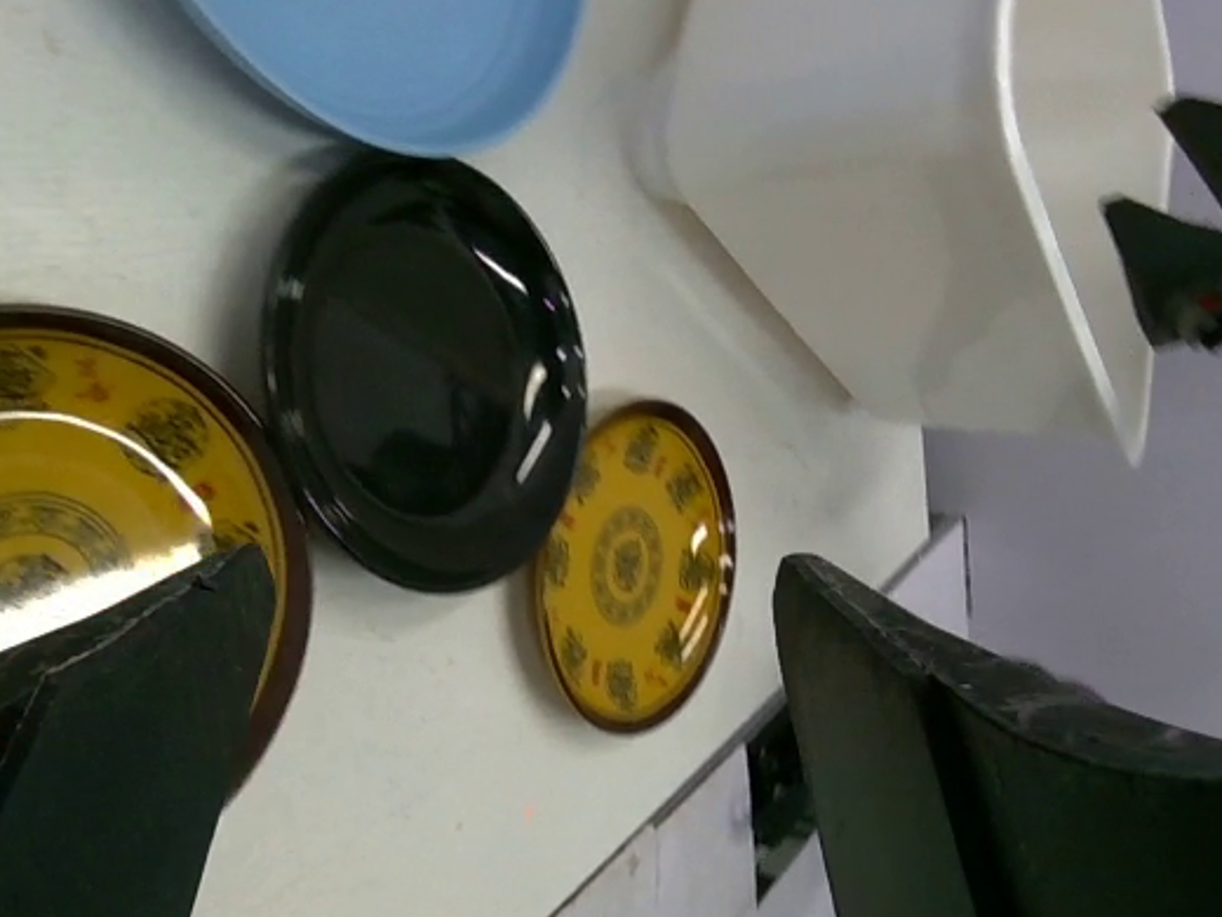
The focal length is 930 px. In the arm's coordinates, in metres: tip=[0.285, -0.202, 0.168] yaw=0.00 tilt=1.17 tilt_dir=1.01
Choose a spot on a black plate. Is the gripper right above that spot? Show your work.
Black plate: pixel (424, 351)
Where the gripper would land: (97, 534)
Offset right in the picture ≈ 0.111 m
Offset up in the picture ≈ 0.059 m
Picture right, in the arm's axes = (cos(yaw), sin(yaw)) = (cos(0.00), sin(0.00)) = (1.000, 0.000)
Picture up, in the arm's axes = (-sin(yaw), cos(yaw)) = (0.000, 1.000)
Move = offset right × picture right + offset up × picture up = 0.111 × (1.000, 0.000) + 0.059 × (0.000, 1.000) = (0.111, 0.059) m
New position = tip + move = (0.285, -0.202) + (0.111, 0.059) = (0.396, -0.143) m
Distance to move = √(0.111² + 0.059²) = 0.126 m
Lined up (within 0.02 m)? 0.126 ≥ 0.02, so no
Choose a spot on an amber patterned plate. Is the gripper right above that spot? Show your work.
Amber patterned plate: pixel (640, 553)
Where the gripper would land: (97, 534)
Offset right in the picture ≈ 0.253 m
Offset up in the picture ≈ -0.021 m
Picture right, in the arm's axes = (cos(yaw), sin(yaw)) = (cos(0.00), sin(0.00)) = (1.000, 0.000)
Picture up, in the arm's axes = (-sin(yaw), cos(yaw)) = (0.000, 1.000)
Move = offset right × picture right + offset up × picture up = 0.253 × (1.000, 0.000) + (-0.021) × (0.000, 1.000) = (0.253, -0.021) m
New position = tip + move = (0.285, -0.202) + (0.253, -0.021) = (0.538, -0.223) m
Distance to move = √(0.253² + (-0.021)²) = 0.254 m
Lined up (within 0.02 m)? 0.254 ≥ 0.02, so no
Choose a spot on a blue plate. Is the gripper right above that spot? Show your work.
Blue plate: pixel (410, 17)
Where the gripper would land: (97, 534)
Offset right in the picture ≈ 0.102 m
Offset up in the picture ≈ 0.175 m
Picture right, in the arm's axes = (cos(yaw), sin(yaw)) = (cos(0.00), sin(0.00)) = (1.000, 0.000)
Picture up, in the arm's axes = (-sin(yaw), cos(yaw)) = (0.000, 1.000)
Move = offset right × picture right + offset up × picture up = 0.102 × (1.000, 0.000) + 0.175 × (0.000, 1.000) = (0.102, 0.175) m
New position = tip + move = (0.285, -0.202) + (0.102, 0.175) = (0.387, -0.027) m
Distance to move = √(0.102² + 0.175²) = 0.203 m
Lined up (within 0.02 m)? 0.203 ≥ 0.02, so no
